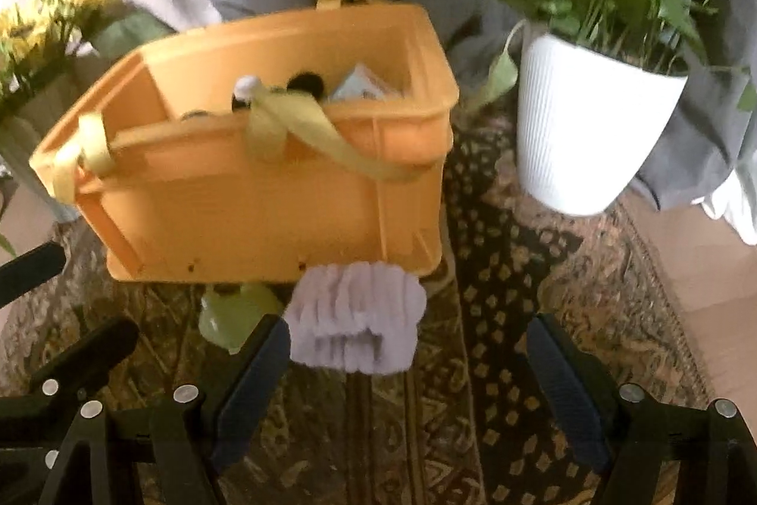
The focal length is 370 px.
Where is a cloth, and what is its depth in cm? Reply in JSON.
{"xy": [354, 317], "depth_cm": 18.7}
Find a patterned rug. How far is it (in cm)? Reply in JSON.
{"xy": [440, 470], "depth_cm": 17.5}
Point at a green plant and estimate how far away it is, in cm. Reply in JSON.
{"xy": [635, 16], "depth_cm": 18.3}
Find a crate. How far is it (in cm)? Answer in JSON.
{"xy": [188, 204], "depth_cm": 20.4}
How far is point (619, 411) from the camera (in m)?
0.065
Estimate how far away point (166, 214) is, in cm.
21.0
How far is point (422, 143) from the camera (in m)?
0.174
